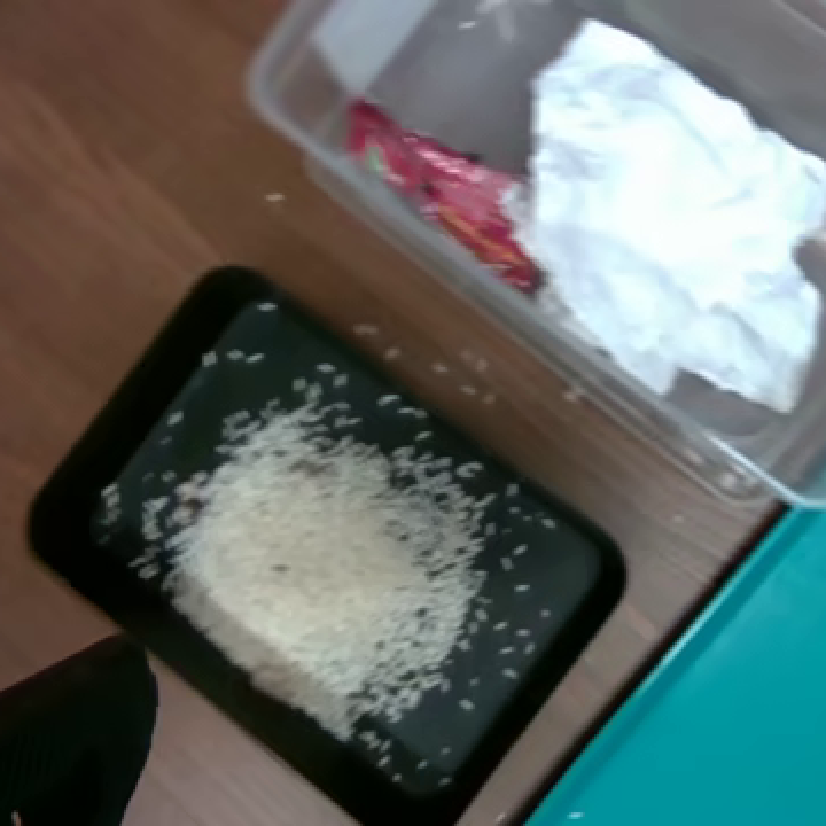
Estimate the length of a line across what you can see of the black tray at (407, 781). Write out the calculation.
Actual size ~ 28.1 cm
Opposite edges: (112, 399), (532, 715)
Apparent size = sqrt((532 - 112)**2 + (715 - 399)**2) = 526 px
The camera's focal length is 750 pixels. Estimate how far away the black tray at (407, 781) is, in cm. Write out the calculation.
Depth = focal length * actual size / apparent size = 750 * 28.1 / 526 = 40.1 cm
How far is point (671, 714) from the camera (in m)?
0.394
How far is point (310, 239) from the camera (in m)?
0.425
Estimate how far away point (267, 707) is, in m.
0.405
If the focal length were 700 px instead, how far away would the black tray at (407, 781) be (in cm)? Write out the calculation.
Depth = focal length * actual size / apparent size = 700 * 28.1 / 526 = 37.4 cm
